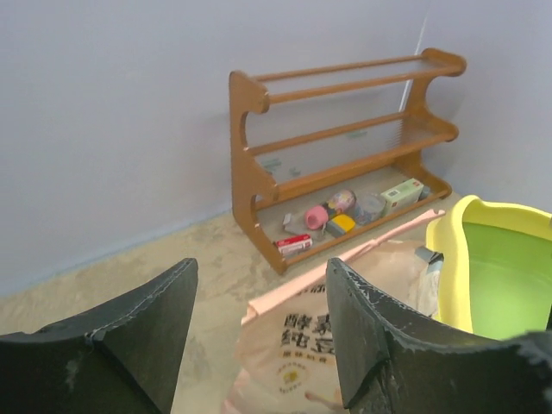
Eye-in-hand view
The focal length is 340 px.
ok so the spot at 507,367 and the spot at 345,329, which one is further away from the camera in this shot
A) the spot at 345,329
B) the spot at 507,367

A

Distance of the spot at 313,272 from camera < 400 mm?
A) No
B) Yes

B

distance camera the spot at 533,63
A) 661 mm
B) 332 mm

A

The spot at 28,207 and the spot at 338,249: which is further from the camera?
A) the spot at 28,207
B) the spot at 338,249

B

How far is the spot at 526,172 from where the picture was taken?
A) 732 mm
B) 1600 mm
C) 3497 mm

A

How far are the spot at 533,63 and the spot at 338,249 from each other?
A) 254 mm
B) 538 mm
C) 1137 mm
D) 2406 mm

B

